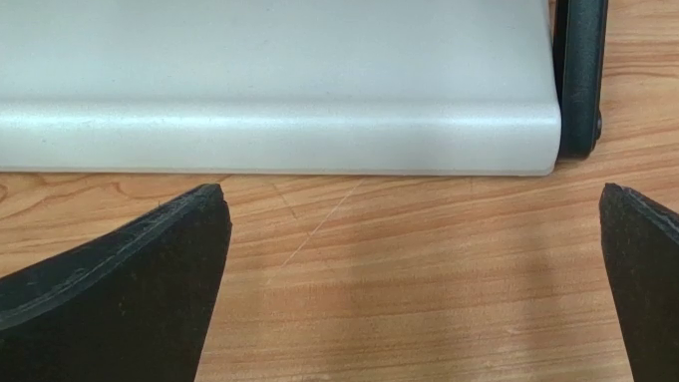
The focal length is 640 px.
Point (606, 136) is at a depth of 22.2 centimeters.
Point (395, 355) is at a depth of 20.6 centimeters.
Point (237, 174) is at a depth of 23.7 centimeters.
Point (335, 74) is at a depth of 21.7 centimeters.
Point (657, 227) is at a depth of 10.9 centimeters.
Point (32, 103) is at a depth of 22.8 centimeters.
